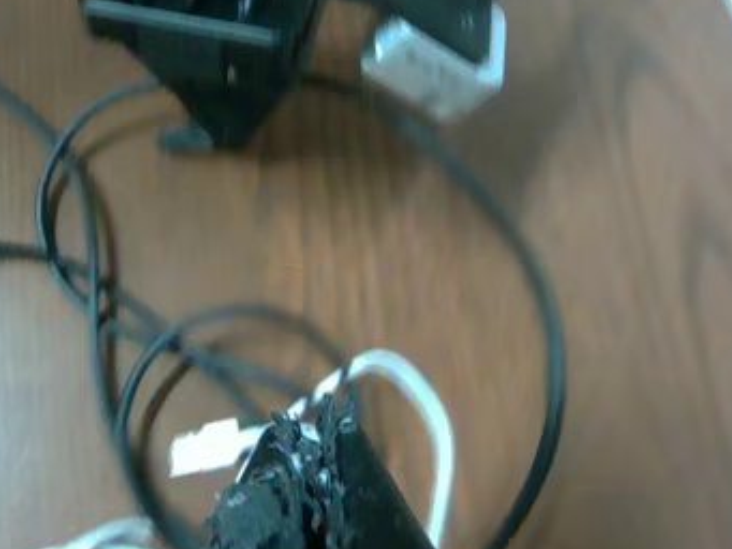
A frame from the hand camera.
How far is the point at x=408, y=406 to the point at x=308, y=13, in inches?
6.8 inches.

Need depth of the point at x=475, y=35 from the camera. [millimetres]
217 millimetres.

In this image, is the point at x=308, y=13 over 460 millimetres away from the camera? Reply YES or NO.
NO.

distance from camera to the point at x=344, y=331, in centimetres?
31.2 centimetres.

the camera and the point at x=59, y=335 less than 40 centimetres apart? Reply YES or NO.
YES.

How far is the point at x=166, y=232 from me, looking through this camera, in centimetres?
29.7 centimetres.

